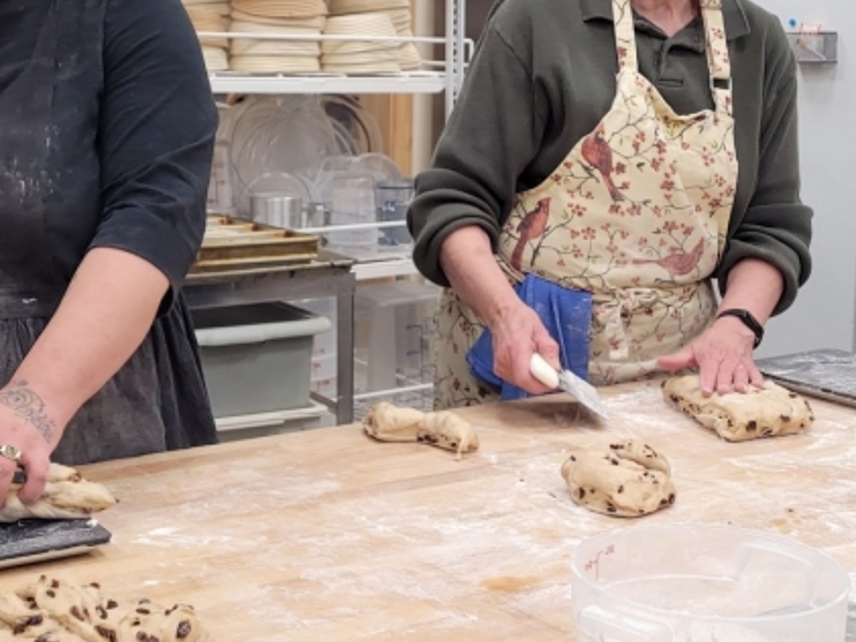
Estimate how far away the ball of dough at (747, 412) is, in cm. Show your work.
Edges: (664, 397), (812, 411)
Actual size ≈ 18.0 cm
Apparent size = √((812 − 664)² + (411 − 397)²) = 149 px
Focal length ≈ 1390 px
Depth = focal length × actual size ÷ apparent size = 1390 × 18.0 ÷ 149 = 167.9 cm
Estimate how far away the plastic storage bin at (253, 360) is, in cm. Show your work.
Edges: (192, 323), (331, 324)
Actual size ≈ 33.9 cm
Apparent size = √((331 − 192)² + (324 − 323)²) = 139 px
Depth = focal length × actual size ÷ apparent size = 1390 × 33.9 ÷ 139 = 339.0 cm
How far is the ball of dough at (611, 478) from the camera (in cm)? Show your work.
Edges: (560, 475), (671, 475)
Actual size ≈ 11.3 cm
Apparent size = 671 − 560 = 111 px
Depth = focal length × actual size ÷ apparent size = 1390 × 11.3 ÷ 111 = 141.5 cm
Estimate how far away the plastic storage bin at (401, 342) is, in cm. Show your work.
Edges: (400, 278), (395, 401)
Actual size ≈ 36.9 cm
Apparent size = √((400 − 395)² + (401 − 278)²) = 123 px
Depth = focal length × actual size ÷ apparent size = 1390 × 36.9 ÷ 123 = 417.0 cm
